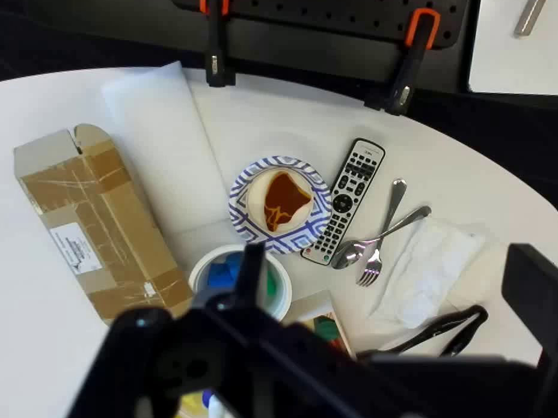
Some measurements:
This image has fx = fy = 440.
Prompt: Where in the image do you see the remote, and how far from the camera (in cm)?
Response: (343, 199), 65.9 centimeters

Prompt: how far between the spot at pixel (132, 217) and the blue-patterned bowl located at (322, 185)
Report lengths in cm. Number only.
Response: 26.7

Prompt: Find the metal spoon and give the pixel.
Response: (349, 253)

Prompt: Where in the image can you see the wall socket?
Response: wall socket not visible

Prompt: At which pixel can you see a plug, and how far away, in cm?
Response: not visible

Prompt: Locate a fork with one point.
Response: (371, 269)

